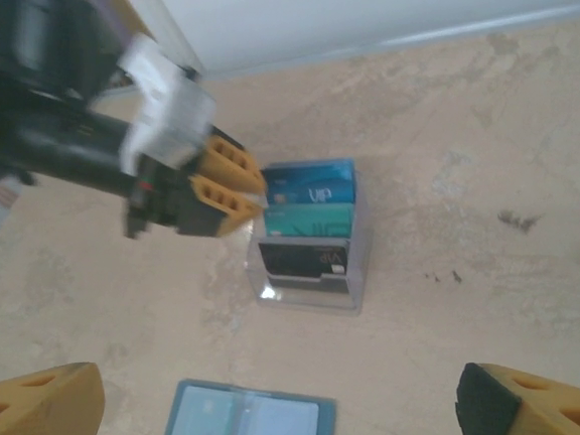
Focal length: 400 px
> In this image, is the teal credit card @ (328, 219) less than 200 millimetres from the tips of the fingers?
no
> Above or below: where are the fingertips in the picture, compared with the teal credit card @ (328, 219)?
below
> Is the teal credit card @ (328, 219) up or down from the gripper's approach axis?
down
